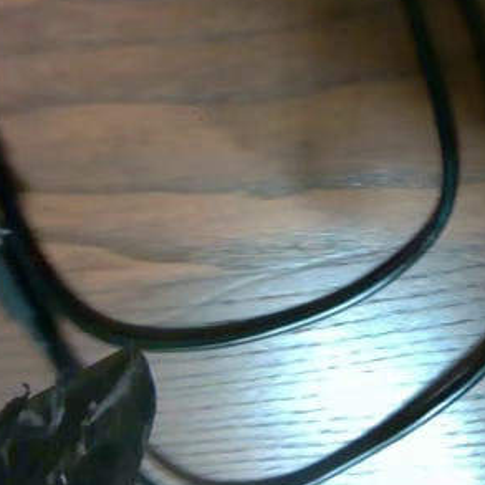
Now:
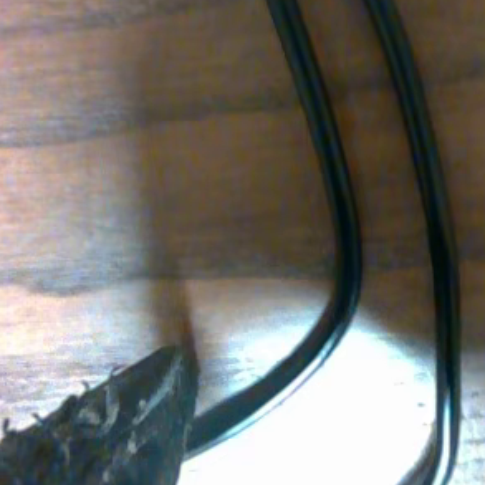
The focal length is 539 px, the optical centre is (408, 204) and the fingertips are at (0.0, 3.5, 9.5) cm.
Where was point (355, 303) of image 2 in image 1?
[450, 207]
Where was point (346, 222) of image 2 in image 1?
[448, 152]
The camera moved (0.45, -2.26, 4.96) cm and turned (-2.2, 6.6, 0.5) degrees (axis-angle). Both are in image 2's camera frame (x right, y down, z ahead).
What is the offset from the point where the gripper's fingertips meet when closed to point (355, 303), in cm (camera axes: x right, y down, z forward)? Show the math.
Same point in image 1: (450, 207)
Lens distortion: small
Without the rotation = (450, 207) rotated by (2.2, -6.6, -0.5) degrees = (388, 186)
Disparity in y = 186 − 303 = -117 px
Pixels from centre = 186 − 204 = -18 px
Depth = (focal length × move down − pixels from centre × move ahead) ÷ disparity = (539 × (-2.26) − (-18) × 4.96) ÷ (-117) = (-1218.14 − (-89.28)) ÷ (-117) = -1128.86 ÷ (-117) = 9.6 cm
Right of the camera = (x − centre x) × depth ÷ focal length = (355 − 408) × 9.6 ÷ 539 = -0.9 cm
Down from the camera = (y − centre y) × depth ÷ focal length = (303 − 204) × 9.6 ÷ 539 = 1.8 cm
Offset = (right, down, depth) − fingertips = (-0.9, 1.8, 9.6) − (0.0, 3.5, 9.5) = (-0.9, -1.7, 0.1) cm
If I closed now, would that point be between the fingertips? maybe
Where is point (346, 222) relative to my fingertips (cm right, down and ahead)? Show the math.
Same point in image 1: (448, 152)
Lens distortion: small
Without the rotation = (448, 152) rotated by (2.2, -6.6, -0.5) degrees = (385, 131)
Disparity in y = 131 − 222 = -91 px
Pixels from centre = 131 − 204 = -73 px
Depth = (focal length × move down − pixels from centre × move ahead) ÷ disparity = (539 × (-2.26) − (-73) × 4.96) ÷ (-91) = (-1218.14 − (-362.08)) ÷ (-91) = -856.06 ÷ (-91) = 9.4 cm
Right of the camera = (x − centre x) × depth ÷ focal length = (346 − 408) × 9.4 ÷ 539 = -1.1 cm
Down from the camera = (y − centre y) × depth ÷ focal length = (222 − 204) × 9.4 ÷ 539 = 0.3 cm
Offset = (right, down, depth) − fingertips = (-1.1, 0.3, 9.4) − (0.0, 3.5, 9.5) = (-1.1, -3.2, -0.1) cm
If I closed now, would that point be between the fingertips? no
